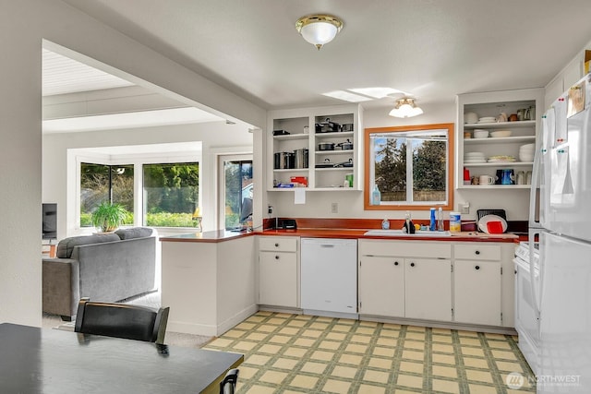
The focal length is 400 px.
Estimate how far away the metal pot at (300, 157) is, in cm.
476.2
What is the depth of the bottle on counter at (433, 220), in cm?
437.1
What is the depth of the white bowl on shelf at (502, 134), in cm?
414.5
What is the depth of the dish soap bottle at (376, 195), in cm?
474.4
